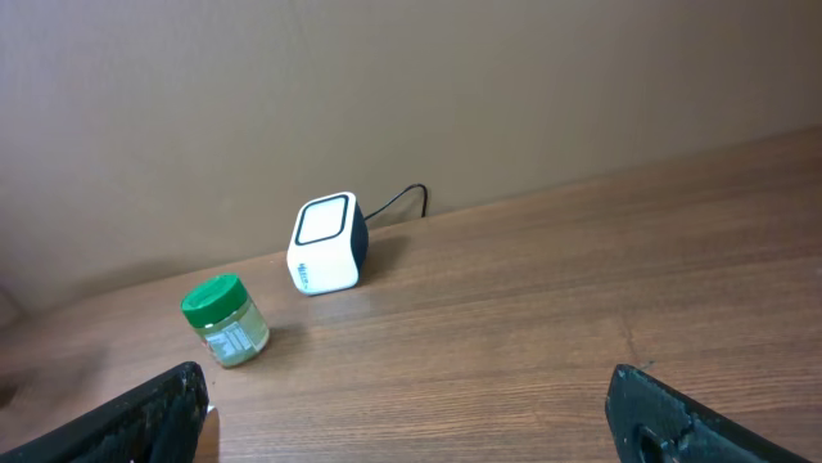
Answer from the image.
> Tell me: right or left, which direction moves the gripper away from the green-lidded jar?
right
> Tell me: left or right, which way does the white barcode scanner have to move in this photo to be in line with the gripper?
right
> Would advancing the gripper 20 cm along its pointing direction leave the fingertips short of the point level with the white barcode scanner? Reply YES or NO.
YES
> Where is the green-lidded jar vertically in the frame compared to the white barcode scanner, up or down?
down
